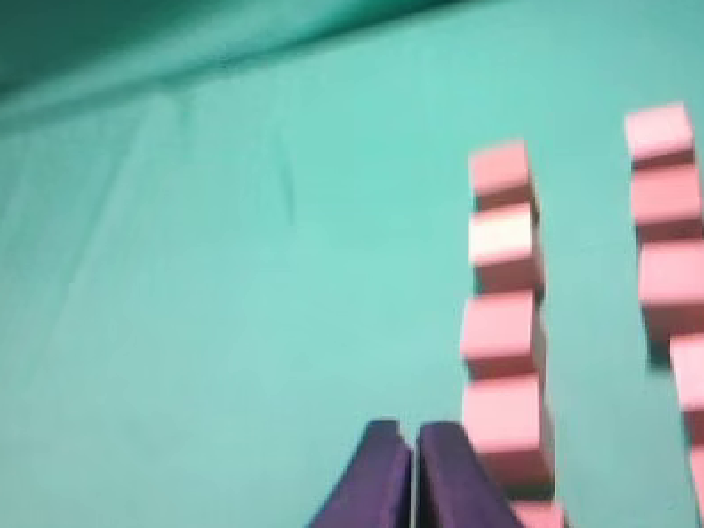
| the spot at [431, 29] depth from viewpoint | 63.9 centimetres |
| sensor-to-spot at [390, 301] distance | 43.6 centimetres |
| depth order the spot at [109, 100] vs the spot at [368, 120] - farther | the spot at [109, 100] |
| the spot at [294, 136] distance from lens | 59.3 centimetres |
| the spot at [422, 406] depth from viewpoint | 38.1 centimetres |
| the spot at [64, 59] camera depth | 76.5 centimetres |
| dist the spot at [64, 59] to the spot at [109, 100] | 6.3 centimetres |
